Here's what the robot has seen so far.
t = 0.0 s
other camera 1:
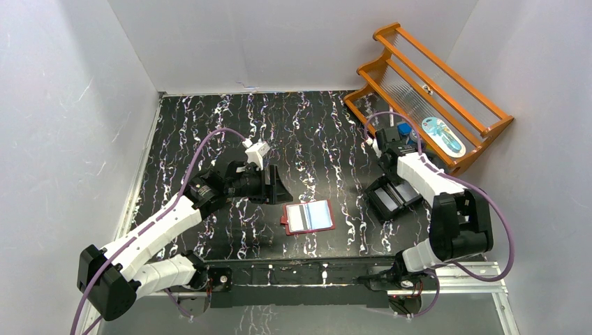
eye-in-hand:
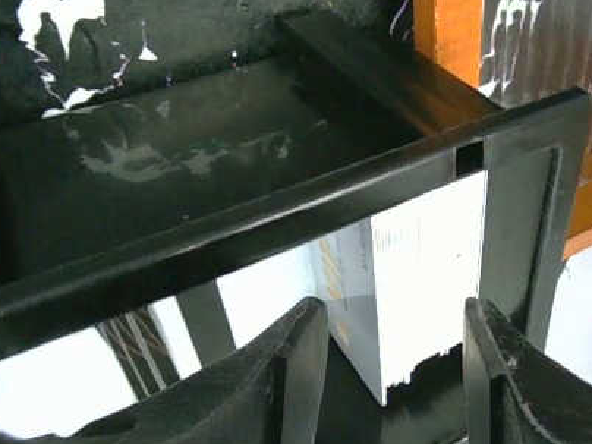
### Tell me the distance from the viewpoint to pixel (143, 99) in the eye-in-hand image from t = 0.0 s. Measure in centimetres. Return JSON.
{"value_cm": 16.8}

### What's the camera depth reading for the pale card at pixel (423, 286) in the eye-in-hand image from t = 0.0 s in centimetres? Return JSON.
{"value_cm": 17.4}

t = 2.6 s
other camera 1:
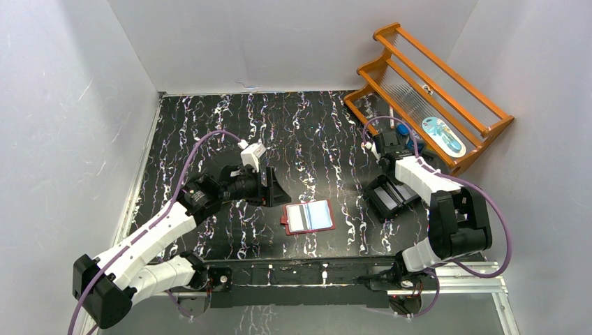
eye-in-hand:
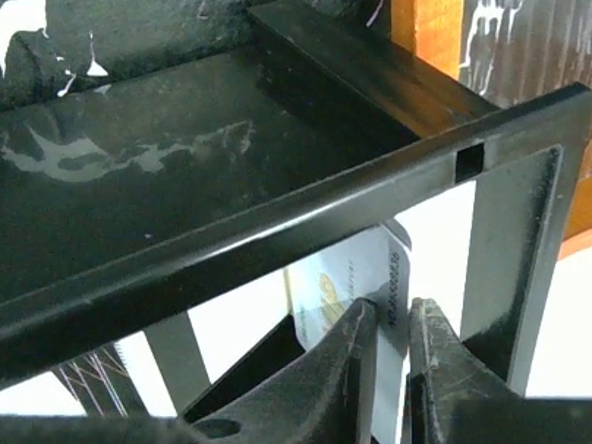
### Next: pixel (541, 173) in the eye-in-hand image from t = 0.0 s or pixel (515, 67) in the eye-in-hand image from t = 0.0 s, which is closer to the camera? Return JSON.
{"value": "pixel (541, 173) in the eye-in-hand image from t = 0.0 s"}

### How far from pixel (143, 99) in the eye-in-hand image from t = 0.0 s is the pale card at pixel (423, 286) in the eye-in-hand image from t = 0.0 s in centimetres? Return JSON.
{"value_cm": 8.7}

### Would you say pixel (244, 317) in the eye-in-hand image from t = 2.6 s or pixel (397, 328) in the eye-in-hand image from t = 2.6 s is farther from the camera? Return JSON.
{"value": "pixel (244, 317) in the eye-in-hand image from t = 2.6 s"}

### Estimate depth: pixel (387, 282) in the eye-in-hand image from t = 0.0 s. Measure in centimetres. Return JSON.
{"value_cm": 16.7}

